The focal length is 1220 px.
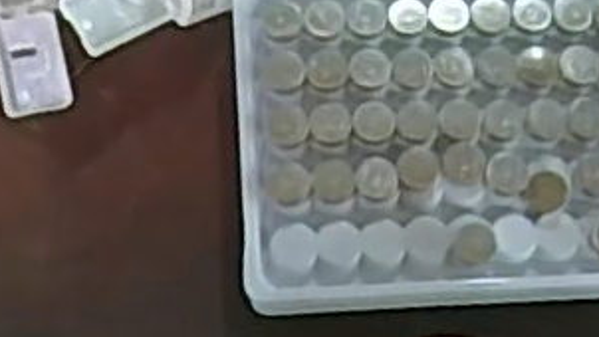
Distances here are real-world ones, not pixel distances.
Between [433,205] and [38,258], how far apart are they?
0.107 meters

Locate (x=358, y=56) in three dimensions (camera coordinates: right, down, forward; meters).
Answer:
(0.016, -0.031, 0.336)

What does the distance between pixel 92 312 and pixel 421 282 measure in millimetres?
88

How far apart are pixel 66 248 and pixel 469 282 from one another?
10.9 centimetres

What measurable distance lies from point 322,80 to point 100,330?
0.294 feet

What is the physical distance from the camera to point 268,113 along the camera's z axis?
0.334 m

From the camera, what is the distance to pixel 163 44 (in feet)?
1.154

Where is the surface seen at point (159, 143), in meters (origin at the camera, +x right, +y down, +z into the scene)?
(-0.039, -0.007, 0.345)

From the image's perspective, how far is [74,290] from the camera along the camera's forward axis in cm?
32.9

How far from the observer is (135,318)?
12.92 inches

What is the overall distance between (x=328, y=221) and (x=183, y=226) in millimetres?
42

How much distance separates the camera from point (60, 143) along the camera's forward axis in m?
0.341

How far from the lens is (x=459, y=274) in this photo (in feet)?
1.054

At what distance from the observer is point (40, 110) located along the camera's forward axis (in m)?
0.340

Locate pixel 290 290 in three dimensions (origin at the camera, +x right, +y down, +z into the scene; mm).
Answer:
(-2, 32, 320)

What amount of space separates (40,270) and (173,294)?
0.119 ft

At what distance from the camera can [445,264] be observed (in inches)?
12.65

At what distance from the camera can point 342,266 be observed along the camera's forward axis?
1.050ft
